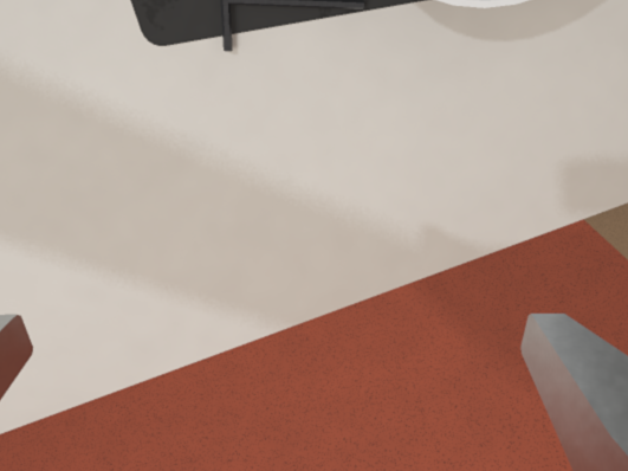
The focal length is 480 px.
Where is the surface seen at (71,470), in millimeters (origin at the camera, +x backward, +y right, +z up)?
(-627, -304, -295)

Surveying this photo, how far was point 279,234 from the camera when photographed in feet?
1.06

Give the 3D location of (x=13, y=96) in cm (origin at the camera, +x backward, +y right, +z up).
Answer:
(-24.5, -14.8, 6.9)

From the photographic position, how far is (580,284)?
1.926ft

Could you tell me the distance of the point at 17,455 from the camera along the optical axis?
675 mm

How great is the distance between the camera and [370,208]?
1.060 ft

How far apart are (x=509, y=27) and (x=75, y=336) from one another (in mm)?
343

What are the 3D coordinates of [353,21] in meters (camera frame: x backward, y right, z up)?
(-0.250, 0.020, 0.112)

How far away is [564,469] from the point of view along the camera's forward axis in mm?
446

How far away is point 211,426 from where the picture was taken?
60.8 cm

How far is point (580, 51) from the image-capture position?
280mm

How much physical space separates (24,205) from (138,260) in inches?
2.78

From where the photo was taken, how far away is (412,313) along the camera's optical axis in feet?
2.09

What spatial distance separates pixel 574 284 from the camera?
59.0cm

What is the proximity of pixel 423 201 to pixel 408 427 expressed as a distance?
30.6cm

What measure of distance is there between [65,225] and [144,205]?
1.86 inches

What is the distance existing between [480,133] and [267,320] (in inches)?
7.98
